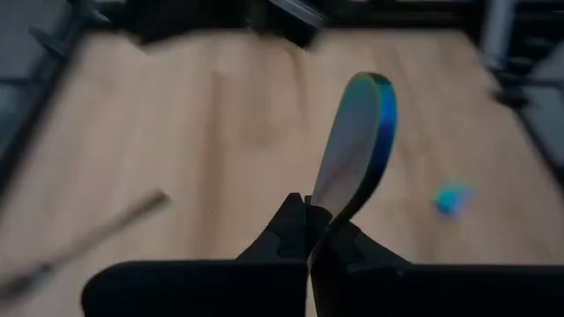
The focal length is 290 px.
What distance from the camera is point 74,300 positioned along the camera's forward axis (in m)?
0.299

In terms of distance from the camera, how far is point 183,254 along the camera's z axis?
0.325 m

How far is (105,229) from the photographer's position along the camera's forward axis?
1.109 feet

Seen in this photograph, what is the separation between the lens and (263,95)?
1.485 ft

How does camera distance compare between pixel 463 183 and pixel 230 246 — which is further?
pixel 463 183

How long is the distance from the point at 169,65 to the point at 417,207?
1.456ft

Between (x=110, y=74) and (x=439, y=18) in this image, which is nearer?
(x=110, y=74)

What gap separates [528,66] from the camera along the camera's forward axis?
23.73 inches

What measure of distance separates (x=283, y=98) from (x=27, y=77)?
404 millimetres

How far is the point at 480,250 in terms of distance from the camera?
13.06 inches

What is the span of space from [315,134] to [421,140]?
155 millimetres

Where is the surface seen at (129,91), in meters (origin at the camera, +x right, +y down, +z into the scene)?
(-0.248, -0.113, 0.454)

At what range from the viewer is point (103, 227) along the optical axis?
33.9cm

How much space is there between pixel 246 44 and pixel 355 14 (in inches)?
8.40

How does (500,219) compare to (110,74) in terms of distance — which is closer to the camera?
(500,219)

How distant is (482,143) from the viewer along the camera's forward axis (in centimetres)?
41.1

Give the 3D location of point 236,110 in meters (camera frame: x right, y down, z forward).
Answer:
(-0.072, -0.077, 0.436)

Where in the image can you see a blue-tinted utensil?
(358,140)
